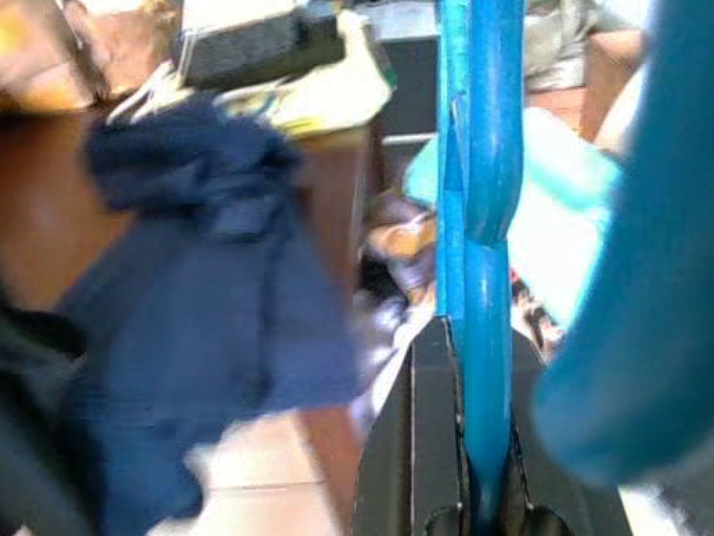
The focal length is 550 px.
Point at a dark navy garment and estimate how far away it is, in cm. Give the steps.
Location: (212, 317)
Edges: (88, 349), (324, 272)
Span in the image = √((324 - 88)² + (349 - 272)²) = 248 px
Actual span ≈ 16.7 cm
Distance = focal length · actual span / span in the image = 550 · 16.7 / 248 = 37.0 cm
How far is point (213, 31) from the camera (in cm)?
68.9
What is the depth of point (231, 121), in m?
0.473
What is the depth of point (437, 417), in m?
0.073
